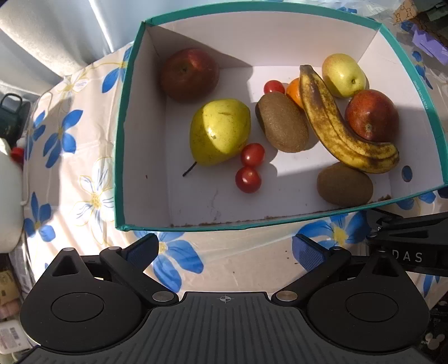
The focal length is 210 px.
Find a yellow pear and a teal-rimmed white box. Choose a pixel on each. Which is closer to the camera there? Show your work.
Yellow pear: at (219, 129), depth: about 17.9 cm
Teal-rimmed white box: at (123, 140), depth: about 13.6 cm
Compare the depths: 13.6 < 17.9
Closer to the camera: teal-rimmed white box
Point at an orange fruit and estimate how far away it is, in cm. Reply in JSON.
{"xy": [294, 89], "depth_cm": 20.9}
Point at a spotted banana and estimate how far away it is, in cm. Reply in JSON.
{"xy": [332, 123], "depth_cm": 17.7}
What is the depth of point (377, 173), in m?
0.177
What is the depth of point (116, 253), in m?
0.086
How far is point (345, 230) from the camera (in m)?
0.208
